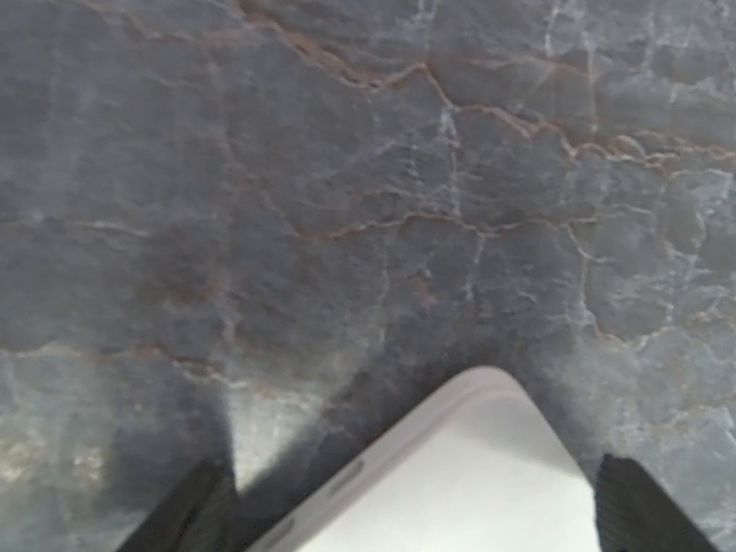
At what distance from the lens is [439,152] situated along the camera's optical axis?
0.092 m

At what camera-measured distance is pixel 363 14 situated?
8.2cm

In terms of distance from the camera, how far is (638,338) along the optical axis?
0.114 metres

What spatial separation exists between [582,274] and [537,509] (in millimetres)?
43

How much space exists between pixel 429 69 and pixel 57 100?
5.7 centimetres

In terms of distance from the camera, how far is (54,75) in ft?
0.256

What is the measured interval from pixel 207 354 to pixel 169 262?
16 millimetres

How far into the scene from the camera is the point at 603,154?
0.098 m

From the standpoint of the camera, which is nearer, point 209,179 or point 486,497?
point 209,179

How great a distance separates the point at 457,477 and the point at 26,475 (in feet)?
0.238

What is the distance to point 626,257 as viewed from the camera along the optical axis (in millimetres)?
107

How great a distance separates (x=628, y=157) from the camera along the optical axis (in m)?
0.099

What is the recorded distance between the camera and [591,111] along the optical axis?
95 millimetres

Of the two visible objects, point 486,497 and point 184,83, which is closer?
point 184,83

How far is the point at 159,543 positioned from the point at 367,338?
0.041 meters

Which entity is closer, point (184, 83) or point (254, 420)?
point (184, 83)

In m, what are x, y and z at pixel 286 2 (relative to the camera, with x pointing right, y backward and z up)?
(-0.012, -0.080, 0.040)

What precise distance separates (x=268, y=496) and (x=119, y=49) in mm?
77

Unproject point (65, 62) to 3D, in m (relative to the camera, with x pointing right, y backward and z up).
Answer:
(-0.043, -0.078, 0.029)

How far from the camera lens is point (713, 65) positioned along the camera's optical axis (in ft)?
0.315

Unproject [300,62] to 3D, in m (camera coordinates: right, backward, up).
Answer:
(-0.011, -0.083, 0.032)
